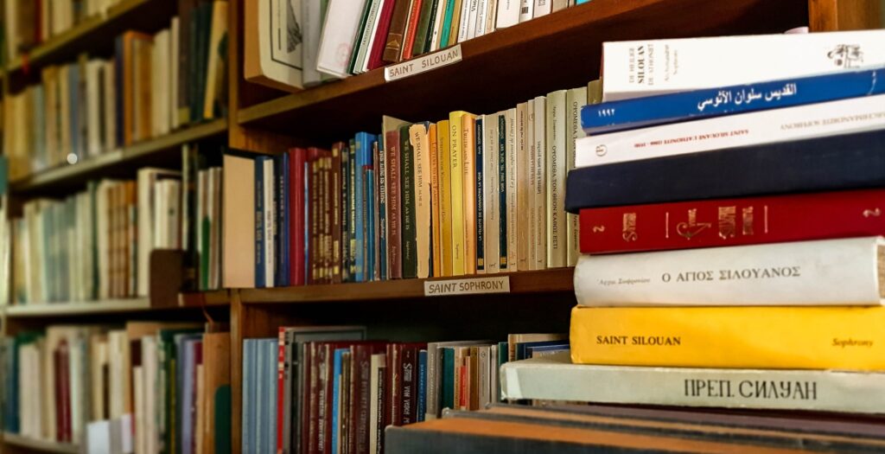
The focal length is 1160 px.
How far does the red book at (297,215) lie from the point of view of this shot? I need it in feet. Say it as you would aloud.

six feet

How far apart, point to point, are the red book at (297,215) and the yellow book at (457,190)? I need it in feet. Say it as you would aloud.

one foot

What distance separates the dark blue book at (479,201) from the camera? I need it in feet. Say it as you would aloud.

five feet

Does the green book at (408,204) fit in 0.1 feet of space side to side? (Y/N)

Y

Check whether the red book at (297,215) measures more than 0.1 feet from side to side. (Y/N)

N

